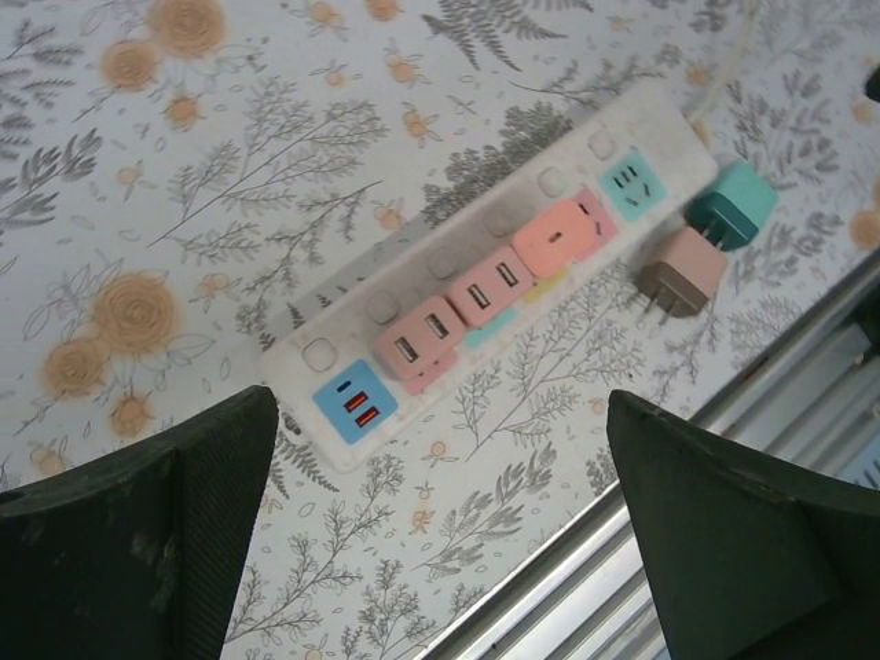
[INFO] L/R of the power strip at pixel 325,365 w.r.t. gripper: Left
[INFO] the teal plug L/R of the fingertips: Right
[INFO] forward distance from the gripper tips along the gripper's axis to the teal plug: 204 mm
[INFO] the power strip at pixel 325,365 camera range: 285 mm
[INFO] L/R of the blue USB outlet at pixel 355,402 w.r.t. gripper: Left
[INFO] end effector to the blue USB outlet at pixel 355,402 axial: 74 mm
